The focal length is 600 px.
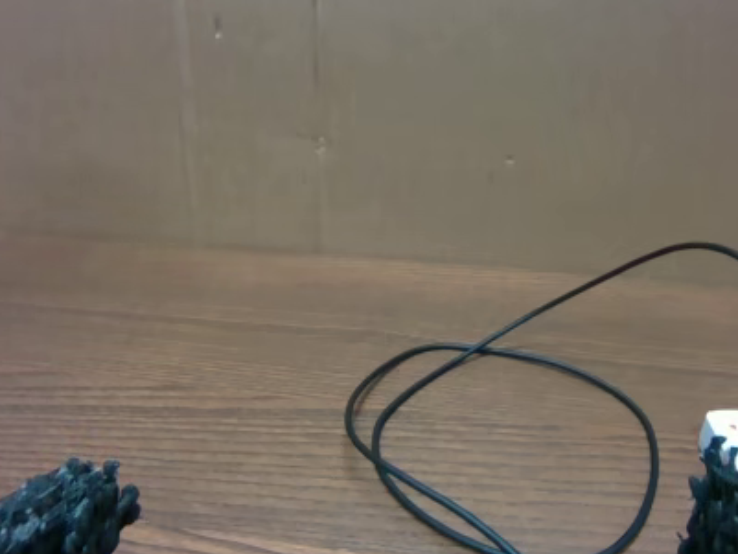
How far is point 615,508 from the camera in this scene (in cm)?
32.6

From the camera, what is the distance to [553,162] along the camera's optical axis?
1.891 feet

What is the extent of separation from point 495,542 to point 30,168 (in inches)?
25.53

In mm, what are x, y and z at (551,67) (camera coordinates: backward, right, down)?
(-543, 169, -195)

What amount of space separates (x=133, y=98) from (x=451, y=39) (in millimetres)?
334

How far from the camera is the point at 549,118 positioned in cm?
56.1

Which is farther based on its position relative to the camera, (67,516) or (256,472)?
(256,472)

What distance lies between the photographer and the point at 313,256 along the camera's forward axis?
653mm

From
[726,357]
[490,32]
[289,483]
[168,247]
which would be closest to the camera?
[289,483]

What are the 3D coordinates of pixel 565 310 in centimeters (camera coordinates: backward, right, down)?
(-53.8, 18.1, 3.0)

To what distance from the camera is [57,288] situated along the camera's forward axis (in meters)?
0.59

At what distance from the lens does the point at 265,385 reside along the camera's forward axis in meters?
0.44

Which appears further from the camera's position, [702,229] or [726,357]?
[702,229]

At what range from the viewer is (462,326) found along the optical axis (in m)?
0.51

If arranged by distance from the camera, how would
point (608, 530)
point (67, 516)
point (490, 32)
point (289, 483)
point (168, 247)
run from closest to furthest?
point (67, 516) < point (608, 530) < point (289, 483) < point (490, 32) < point (168, 247)

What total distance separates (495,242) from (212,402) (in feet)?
1.10

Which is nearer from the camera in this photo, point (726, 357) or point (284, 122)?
point (726, 357)

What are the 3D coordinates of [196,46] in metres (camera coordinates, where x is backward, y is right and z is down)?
(-0.602, -0.170, -0.228)

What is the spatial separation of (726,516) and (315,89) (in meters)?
0.57

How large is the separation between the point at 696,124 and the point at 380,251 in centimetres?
33.5

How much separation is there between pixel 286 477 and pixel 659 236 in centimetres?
44.1

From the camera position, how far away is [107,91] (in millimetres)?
639

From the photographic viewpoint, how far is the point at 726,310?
1.756 ft
